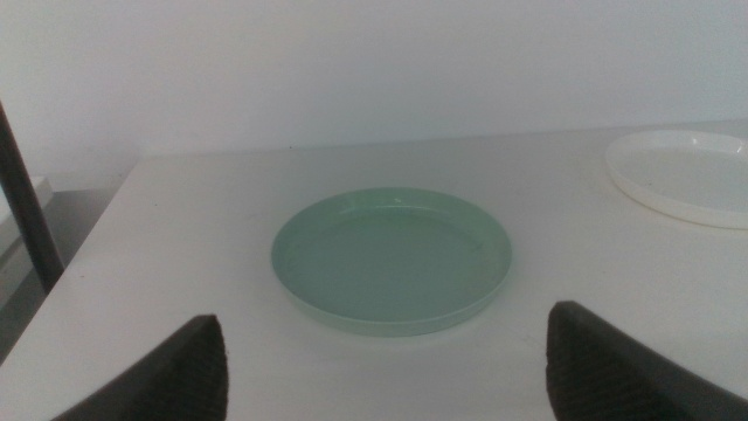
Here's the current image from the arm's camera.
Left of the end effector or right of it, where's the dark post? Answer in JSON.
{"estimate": "left"}
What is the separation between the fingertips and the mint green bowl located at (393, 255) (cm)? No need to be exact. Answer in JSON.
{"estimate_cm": 31}
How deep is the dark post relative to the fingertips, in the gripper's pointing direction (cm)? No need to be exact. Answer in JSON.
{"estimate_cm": 27}
